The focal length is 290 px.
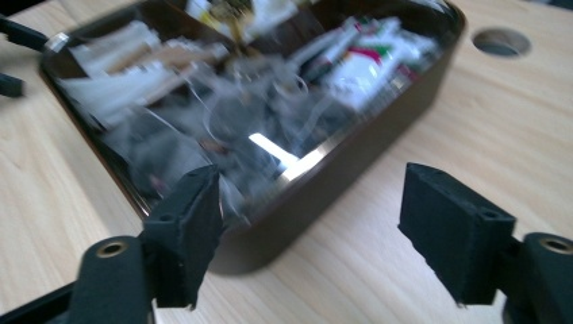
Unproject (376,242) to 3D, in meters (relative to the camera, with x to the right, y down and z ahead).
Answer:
(0.056, 0.050, 0.183)

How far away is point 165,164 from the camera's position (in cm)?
16.9

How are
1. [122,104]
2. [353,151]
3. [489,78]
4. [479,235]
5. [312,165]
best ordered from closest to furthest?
[479,235] < [312,165] < [353,151] < [122,104] < [489,78]

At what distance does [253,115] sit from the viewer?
0.581 feet

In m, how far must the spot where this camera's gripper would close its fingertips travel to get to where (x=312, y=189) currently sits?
0.05

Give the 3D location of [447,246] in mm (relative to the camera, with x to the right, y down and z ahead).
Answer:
(42, 22, 75)

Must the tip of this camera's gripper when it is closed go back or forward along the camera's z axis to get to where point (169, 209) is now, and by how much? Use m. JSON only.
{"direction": "back", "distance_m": 0.042}

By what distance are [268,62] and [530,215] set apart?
0.20m

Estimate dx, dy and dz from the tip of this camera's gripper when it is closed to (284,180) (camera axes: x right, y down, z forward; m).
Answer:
(-0.010, 0.002, 0.029)

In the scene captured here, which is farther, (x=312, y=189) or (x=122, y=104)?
(x=122, y=104)

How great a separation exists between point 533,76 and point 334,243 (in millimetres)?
230

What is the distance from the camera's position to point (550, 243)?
62mm

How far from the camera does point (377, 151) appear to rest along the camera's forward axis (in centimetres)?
20.4

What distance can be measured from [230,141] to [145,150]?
5.0cm

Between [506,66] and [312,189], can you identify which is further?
[506,66]

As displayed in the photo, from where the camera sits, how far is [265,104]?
0.18m

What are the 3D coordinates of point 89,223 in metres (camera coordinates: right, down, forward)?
(-0.142, 0.045, 0.211)

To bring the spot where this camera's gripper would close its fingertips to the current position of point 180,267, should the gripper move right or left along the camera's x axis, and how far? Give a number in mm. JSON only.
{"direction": "left", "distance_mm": 33}

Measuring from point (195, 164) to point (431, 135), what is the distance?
17.6cm

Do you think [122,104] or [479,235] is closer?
[479,235]

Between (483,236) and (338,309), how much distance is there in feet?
0.39

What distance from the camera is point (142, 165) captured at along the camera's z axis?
17.1cm

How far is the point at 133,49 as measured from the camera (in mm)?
261

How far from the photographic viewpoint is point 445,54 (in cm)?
18.9

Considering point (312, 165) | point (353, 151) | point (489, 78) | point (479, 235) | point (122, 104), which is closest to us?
point (479, 235)

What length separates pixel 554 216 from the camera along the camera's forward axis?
18.0 centimetres

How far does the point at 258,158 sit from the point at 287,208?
3.6 centimetres
